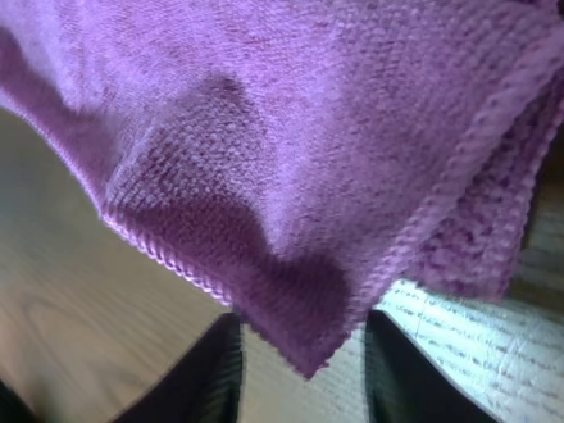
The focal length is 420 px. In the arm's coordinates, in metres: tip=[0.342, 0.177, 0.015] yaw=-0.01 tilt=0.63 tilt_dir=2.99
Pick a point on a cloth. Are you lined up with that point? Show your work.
Cloth: pixel (294, 113)
Where the gripper would land if lowered vertically: (296, 343)
Error right in the picture ≈ -0.008 m
Error up in the picture ≈ 0.051 m
Picture right, in the arm's axes = (cos(yaw), sin(yaw)) = (cos(-0.01), sin(-0.01)) = (1.000, -0.010)
Picture up, in the arm's axes = (-sin(yaw), cos(yaw)) = (0.010, 1.000)
Move = error right * picture right + error up * picture up = -0.008 * (1.000, -0.010) + 0.051 * (0.010, 1.000) = (-0.007, 0.051) m
Target = tip + move = (0.342, 0.177) + (-0.007, 0.051) = (0.335, 0.228) m
Length of the move = sqrt((-0.007)^2 + 0.051^2) = 0.051 m
Lined up (within 0.02 m)? 0.051 >= 0.02, so no
